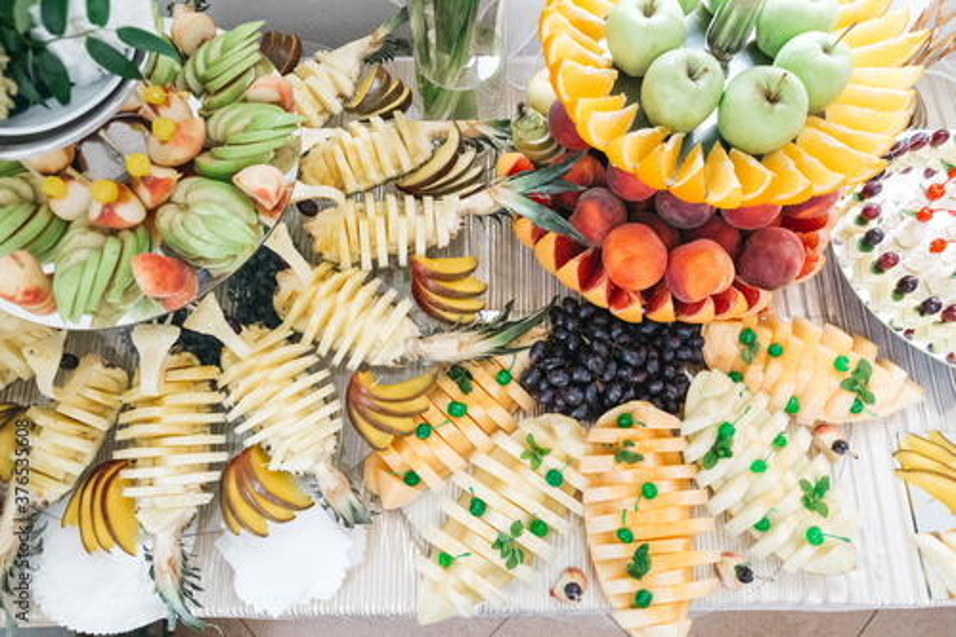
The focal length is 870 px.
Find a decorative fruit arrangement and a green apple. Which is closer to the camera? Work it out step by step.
Decorative fruit arrangement: at (501, 517), depth ≈ 79.2 cm
Green apple: at (761, 109), depth ≈ 63.9 cm
Comparison: 63.9 < 79.2
Closer to the camera: green apple
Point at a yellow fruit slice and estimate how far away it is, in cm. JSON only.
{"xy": [853, 136], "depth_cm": 66.4}
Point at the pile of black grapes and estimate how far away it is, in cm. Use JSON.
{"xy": [610, 362], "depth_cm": 81.9}
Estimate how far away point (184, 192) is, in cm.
63.3
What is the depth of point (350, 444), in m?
0.839
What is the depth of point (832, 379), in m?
0.832
